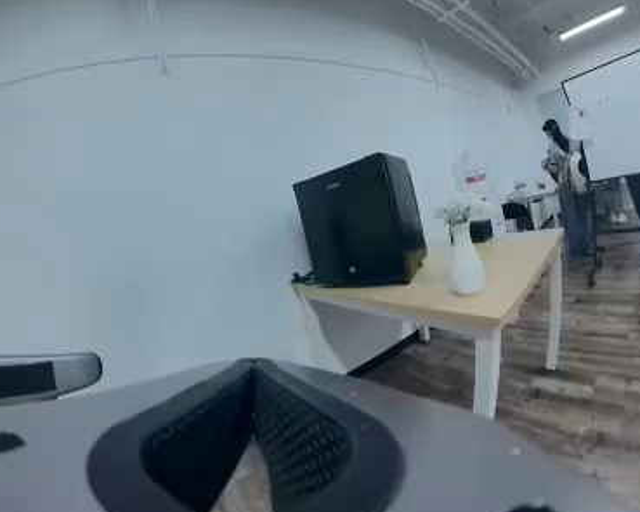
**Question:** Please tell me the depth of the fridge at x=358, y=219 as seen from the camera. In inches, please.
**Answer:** 40.6 in

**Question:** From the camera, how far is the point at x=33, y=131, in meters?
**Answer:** 0.685 m

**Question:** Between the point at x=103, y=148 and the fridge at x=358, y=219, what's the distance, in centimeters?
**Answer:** 121.7 cm

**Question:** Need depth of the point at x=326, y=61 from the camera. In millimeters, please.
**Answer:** 1665 mm

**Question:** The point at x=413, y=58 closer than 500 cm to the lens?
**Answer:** yes

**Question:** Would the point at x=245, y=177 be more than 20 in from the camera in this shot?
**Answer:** yes

